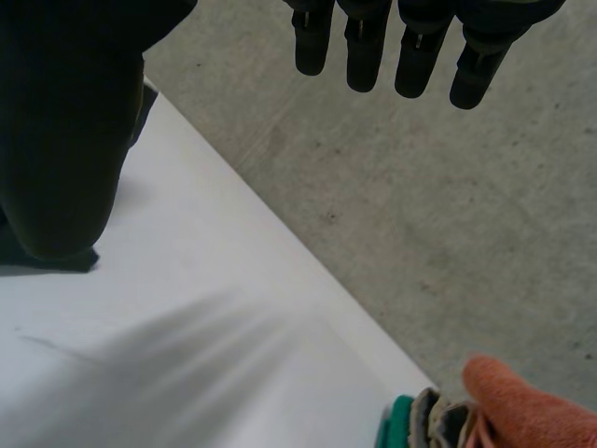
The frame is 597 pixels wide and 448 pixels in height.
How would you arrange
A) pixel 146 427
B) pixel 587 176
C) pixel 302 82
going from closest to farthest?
pixel 146 427, pixel 587 176, pixel 302 82

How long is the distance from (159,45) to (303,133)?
0.392m

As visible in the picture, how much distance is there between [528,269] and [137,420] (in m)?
0.587

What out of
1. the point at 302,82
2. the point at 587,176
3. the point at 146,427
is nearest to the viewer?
the point at 146,427

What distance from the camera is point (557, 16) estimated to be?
549mm

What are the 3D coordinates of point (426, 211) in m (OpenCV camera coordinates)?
(0.223, -0.016, 0.622)

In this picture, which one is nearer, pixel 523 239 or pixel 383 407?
pixel 383 407

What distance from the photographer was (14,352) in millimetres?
191

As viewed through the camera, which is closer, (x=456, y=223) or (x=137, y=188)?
(x=137, y=188)

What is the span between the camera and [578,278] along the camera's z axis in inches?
21.75

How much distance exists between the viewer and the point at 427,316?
62.8 centimetres

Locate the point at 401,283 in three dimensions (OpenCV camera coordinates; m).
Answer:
(0.185, 0.109, 0.641)

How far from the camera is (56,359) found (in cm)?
20.4

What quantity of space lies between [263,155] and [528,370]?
1.914ft

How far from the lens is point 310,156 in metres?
0.687

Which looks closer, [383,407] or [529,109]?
[383,407]

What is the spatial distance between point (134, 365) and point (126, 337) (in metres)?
0.021

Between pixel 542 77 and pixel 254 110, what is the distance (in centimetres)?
48.8

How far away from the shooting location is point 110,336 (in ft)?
0.784

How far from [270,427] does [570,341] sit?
52.4cm

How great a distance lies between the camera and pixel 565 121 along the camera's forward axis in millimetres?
550

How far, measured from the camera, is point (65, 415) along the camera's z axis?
18.6 cm

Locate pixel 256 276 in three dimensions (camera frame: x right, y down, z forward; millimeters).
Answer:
(-47, 68, 450)
